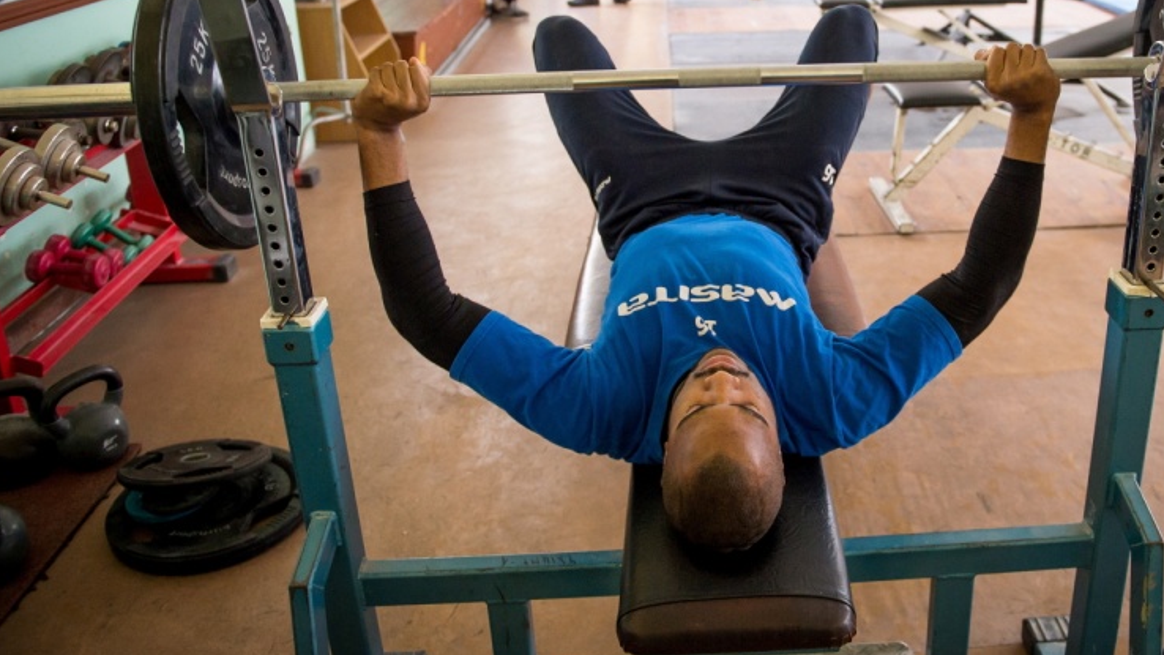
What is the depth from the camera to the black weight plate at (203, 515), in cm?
194.9
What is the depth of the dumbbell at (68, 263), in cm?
254.1
